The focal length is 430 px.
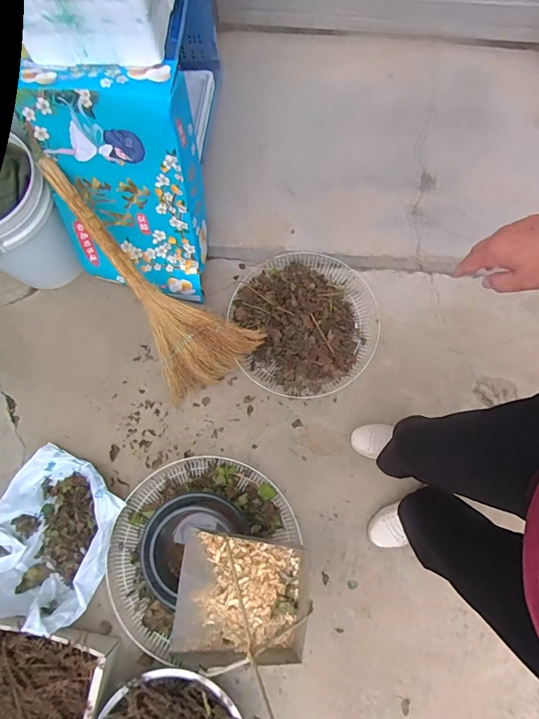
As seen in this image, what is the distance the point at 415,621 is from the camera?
3.435 feet

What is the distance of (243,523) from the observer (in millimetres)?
1049

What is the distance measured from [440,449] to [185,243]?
0.808 metres

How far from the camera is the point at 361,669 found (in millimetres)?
1035

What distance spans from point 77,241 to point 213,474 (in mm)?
726

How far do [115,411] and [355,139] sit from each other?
105.2 centimetres

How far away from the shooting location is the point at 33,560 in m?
1.085

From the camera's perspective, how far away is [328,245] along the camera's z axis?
120.9 centimetres

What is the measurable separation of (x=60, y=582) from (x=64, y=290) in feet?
2.616

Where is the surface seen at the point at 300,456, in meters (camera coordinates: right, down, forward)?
(0.084, 0.260, 1.148)

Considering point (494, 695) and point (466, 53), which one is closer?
point (494, 695)

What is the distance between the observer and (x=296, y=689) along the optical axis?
101.1 cm

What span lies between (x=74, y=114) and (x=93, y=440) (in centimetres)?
79.3

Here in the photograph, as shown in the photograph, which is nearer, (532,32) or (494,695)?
(494,695)

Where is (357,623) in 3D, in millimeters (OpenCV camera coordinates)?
(216, 646, 1045)

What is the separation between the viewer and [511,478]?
536mm

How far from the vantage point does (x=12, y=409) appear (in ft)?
3.938

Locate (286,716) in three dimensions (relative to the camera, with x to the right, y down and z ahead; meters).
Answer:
(0.040, 0.823, 0.986)

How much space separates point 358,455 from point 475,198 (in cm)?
80.4

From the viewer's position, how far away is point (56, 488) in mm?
1140

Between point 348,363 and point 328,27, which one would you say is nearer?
point 348,363
